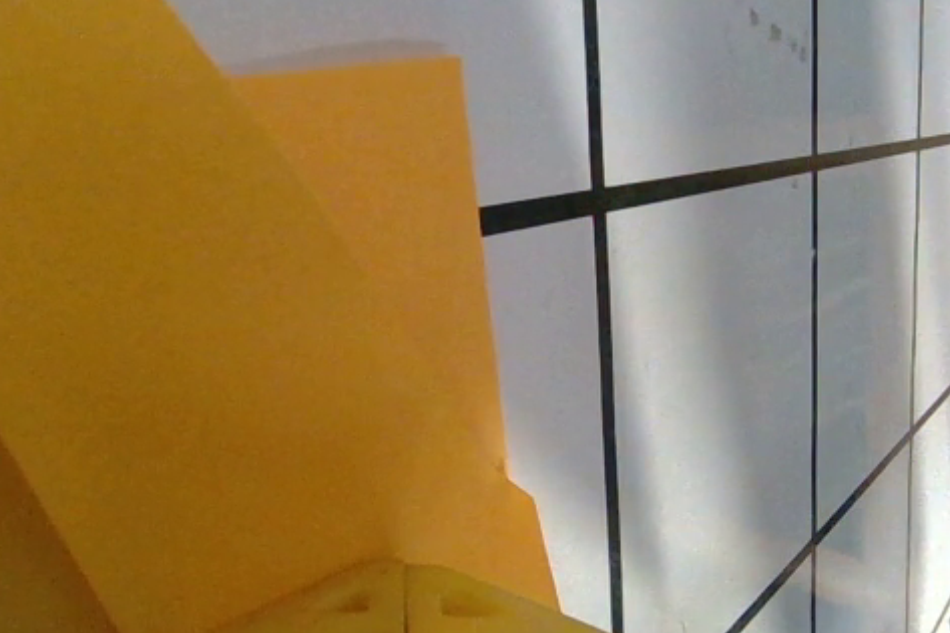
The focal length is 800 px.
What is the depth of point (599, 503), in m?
0.132
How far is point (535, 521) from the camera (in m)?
0.112
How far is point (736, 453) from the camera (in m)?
0.170
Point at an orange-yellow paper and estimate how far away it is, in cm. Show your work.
Position in the image: (229, 431)
Edge pixels: (2, 439), (323, 211)
Apparent span = sqrt((323 - 2)**2 + (439 - 211)**2) = 394 px
Real span ~ 3.6 cm
Depth = focal length * real span / apparent span = 800 * 3.6 / 394 = 7.3 cm
